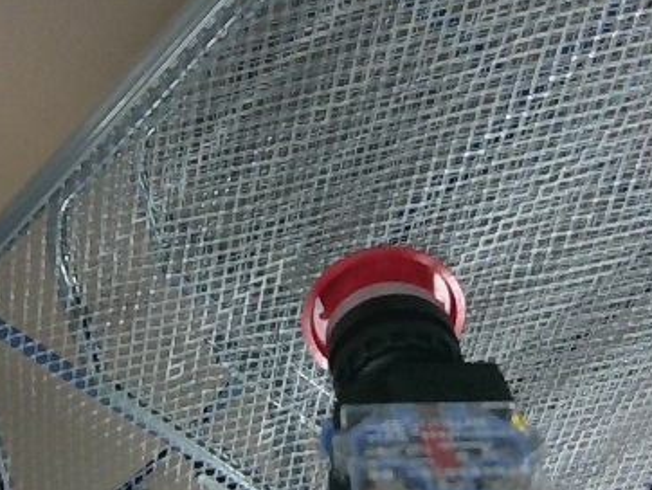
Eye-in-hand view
Please determine whether pixel x=36, y=132 is closer to the camera than pixel x=546, y=240. True or false?

False.

Please determine whether pixel x=501, y=26 is closer to the camera than the button at pixel x=416, y=469. True or false?

False.

Please determine whether pixel x=269, y=409 is closer to the camera than pixel x=400, y=139. True or false?

False.

Estimate the camera's range to pixel x=215, y=186.

23.4 centimetres.

Please tell me the depth of pixel x=508, y=184 as seen from the camera.

23.1 centimetres.

